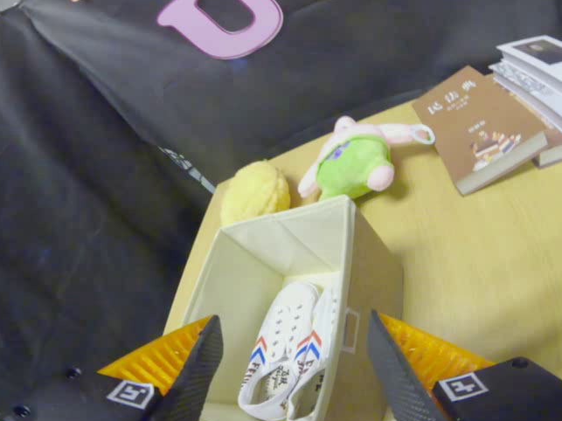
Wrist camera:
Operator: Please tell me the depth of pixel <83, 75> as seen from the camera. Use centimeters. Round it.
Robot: 71 centimeters.
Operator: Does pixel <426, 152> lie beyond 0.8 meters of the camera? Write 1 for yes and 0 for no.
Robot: 0
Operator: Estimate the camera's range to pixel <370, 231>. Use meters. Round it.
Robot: 0.27 meters.
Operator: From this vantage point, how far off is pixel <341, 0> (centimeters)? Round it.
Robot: 52 centimeters.
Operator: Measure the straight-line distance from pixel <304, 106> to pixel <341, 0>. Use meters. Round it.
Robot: 0.38 meters.
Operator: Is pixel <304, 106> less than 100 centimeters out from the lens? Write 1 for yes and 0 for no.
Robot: 1
